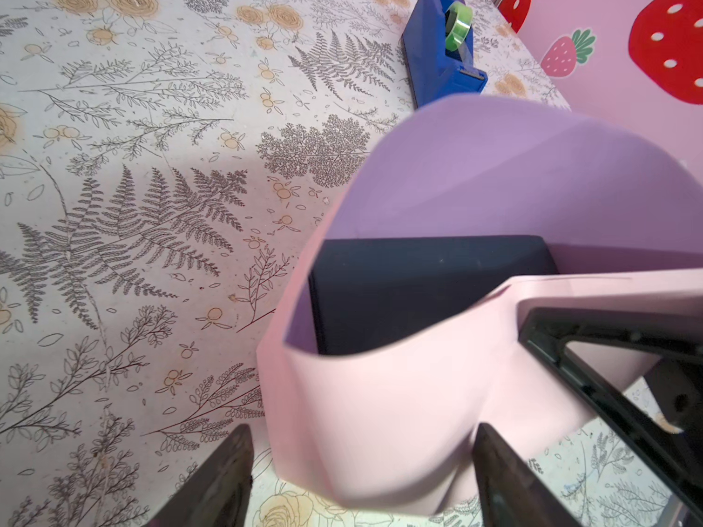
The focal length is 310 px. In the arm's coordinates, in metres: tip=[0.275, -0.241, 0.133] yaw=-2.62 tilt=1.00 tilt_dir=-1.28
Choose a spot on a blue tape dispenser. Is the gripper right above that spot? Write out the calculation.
Blue tape dispenser: pixel (438, 35)
Where the gripper would land: (292, 443)
Gap right in the image ≈ 0.113 m
Gap up in the image ≈ 0.380 m
Image right, in the arm's axes = (cos(yaw), sin(yaw)) = (cos(-2.62), sin(-2.62)) = (-0.867, -0.498)
Image up, in the arm's axes = (-sin(yaw), cos(yaw)) = (0.498, -0.867)
Move = gap right × image right + gap up × image up = 0.113 × (-0.867, -0.498) + 0.380 × (0.498, -0.867) = (0.091, -0.386) m
Target = tip + move = (0.275, -0.241) + (0.091, -0.386) = (0.366, -0.627) m
Distance to move = √(0.091² + (-0.386)²) = 0.397 m
Lined up (within 0.02 m)? 0.397 ≥ 0.02, so no
